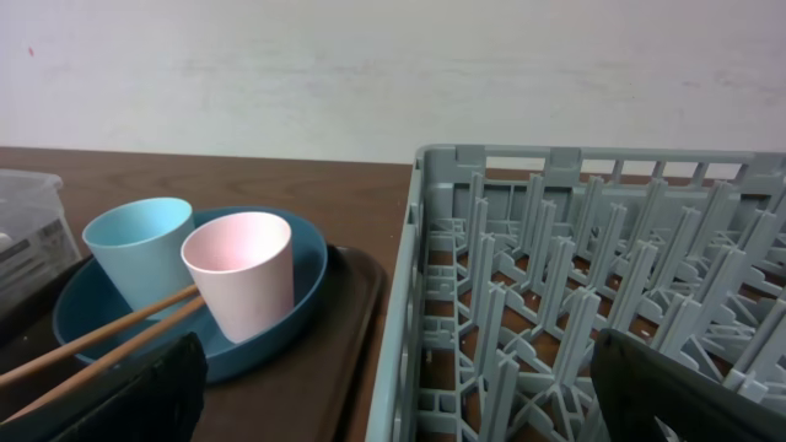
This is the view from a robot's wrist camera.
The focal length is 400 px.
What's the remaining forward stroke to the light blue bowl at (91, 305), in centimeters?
~18.5 centimeters
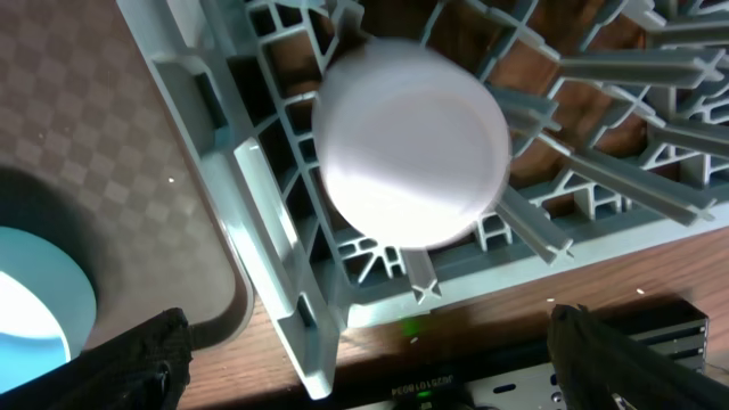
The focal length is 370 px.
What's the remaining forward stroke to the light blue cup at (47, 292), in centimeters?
~8.6 centimeters
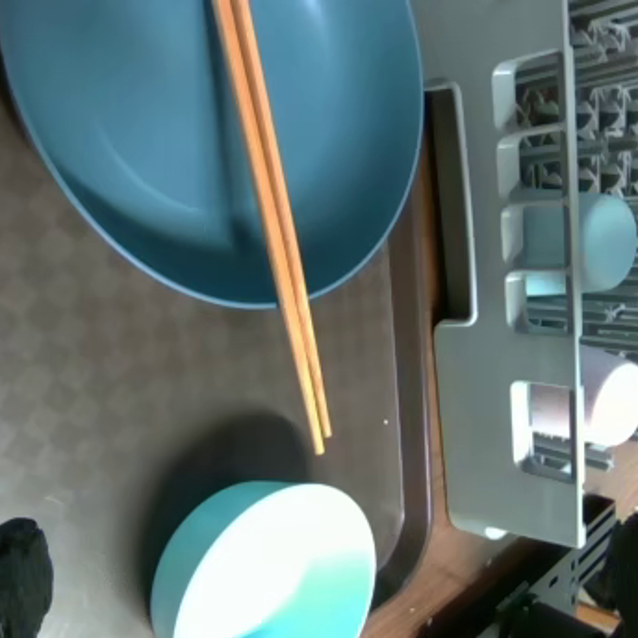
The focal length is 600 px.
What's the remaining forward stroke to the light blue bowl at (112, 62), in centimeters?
~20.5 centimeters
